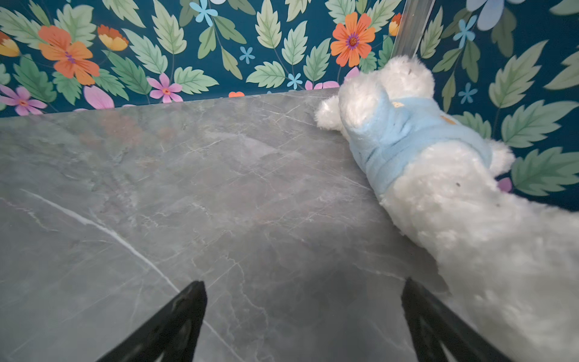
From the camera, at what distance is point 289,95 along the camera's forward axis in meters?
0.41

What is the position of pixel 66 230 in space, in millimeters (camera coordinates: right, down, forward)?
(-246, 53, 217)

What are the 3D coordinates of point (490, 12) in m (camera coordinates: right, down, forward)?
(0.245, -0.195, 0.256)

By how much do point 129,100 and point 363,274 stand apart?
0.46 metres

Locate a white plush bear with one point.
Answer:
(423, 176)

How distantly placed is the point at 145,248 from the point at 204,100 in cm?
28.4

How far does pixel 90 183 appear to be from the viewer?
0.26 metres

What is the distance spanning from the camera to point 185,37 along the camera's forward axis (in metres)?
0.32

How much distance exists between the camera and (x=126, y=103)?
37.3 centimetres

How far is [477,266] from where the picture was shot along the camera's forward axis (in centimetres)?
11.1

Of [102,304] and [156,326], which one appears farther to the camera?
[102,304]

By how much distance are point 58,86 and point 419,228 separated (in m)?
0.56

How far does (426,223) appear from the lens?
0.470 feet

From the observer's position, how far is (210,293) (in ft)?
0.59

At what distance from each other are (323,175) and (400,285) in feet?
0.45

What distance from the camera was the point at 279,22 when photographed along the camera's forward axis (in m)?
0.32

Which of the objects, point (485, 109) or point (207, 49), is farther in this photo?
point (207, 49)

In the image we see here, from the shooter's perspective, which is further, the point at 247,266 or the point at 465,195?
the point at 247,266
